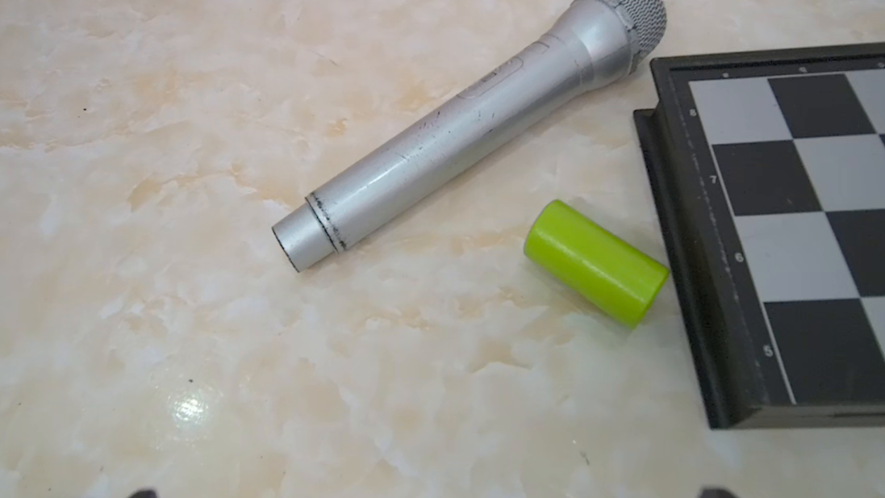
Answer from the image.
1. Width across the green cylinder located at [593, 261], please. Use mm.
29mm.
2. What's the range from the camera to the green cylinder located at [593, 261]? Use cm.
24.2cm.
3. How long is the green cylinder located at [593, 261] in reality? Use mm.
60mm.
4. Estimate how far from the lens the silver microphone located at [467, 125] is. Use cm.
27.6cm.
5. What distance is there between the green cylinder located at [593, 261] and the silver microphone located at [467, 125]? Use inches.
3.5in.
